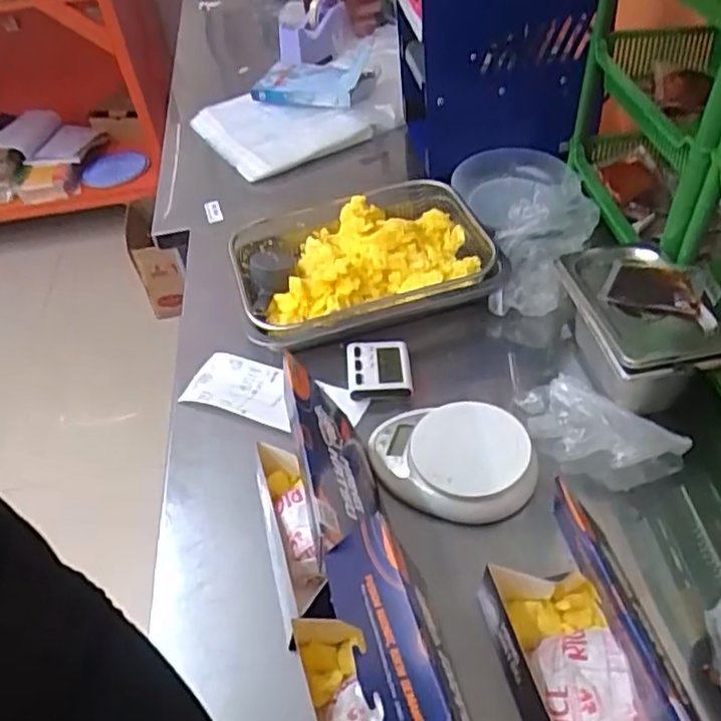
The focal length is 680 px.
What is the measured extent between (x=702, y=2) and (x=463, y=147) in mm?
312

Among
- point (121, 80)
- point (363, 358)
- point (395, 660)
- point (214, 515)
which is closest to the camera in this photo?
point (395, 660)

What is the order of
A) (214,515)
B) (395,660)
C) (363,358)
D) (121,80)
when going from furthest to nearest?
1. (121,80)
2. (363,358)
3. (214,515)
4. (395,660)

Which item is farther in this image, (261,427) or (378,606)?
(261,427)

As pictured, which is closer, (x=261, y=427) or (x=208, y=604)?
(x=208, y=604)

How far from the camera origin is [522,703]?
0.49 m

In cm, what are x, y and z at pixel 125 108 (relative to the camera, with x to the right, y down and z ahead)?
(-86.0, -91.9, 249.9)

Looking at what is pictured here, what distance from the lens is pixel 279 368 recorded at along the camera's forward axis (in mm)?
769

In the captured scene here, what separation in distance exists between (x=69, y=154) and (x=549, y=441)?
8.132 ft

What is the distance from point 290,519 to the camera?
576 mm

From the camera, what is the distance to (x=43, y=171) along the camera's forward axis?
7.894 feet

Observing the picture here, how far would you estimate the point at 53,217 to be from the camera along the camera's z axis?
241.9cm

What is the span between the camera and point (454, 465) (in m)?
0.61

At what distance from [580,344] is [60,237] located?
2.19 metres

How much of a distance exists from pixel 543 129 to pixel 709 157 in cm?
35.7

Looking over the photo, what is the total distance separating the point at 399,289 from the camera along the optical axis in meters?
0.79

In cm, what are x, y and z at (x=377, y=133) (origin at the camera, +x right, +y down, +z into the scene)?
(2.7, -37.0, 111.2)

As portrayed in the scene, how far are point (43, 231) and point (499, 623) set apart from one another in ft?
7.90

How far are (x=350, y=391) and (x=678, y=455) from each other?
317 mm

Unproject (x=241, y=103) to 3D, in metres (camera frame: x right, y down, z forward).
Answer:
(-0.204, -0.440, 1.173)

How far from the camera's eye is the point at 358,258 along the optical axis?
80.2 centimetres

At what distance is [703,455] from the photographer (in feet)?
2.23

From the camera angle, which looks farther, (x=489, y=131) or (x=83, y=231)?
(x=83, y=231)
